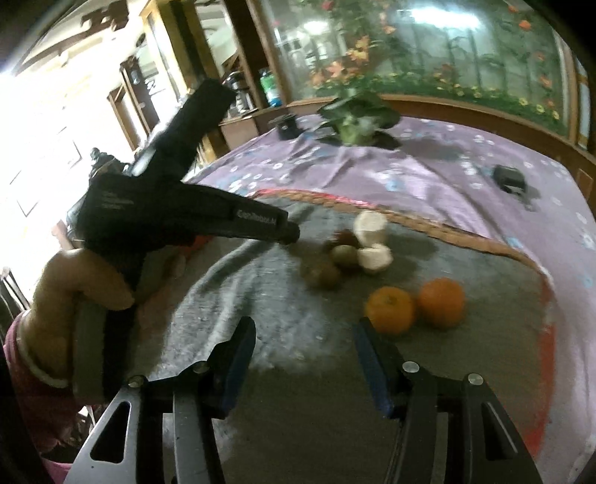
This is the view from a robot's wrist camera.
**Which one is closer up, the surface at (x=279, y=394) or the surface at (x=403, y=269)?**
The surface at (x=279, y=394).

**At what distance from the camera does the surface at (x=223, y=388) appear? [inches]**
Approx. 2.5 inches.

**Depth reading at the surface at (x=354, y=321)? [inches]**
Approx. 6.4 inches.

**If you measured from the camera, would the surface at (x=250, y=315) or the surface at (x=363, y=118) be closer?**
The surface at (x=250, y=315).

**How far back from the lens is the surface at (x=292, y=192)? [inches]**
Approx. 11.5 inches.

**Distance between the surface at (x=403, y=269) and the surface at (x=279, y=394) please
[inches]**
Approx. 5.4 inches.

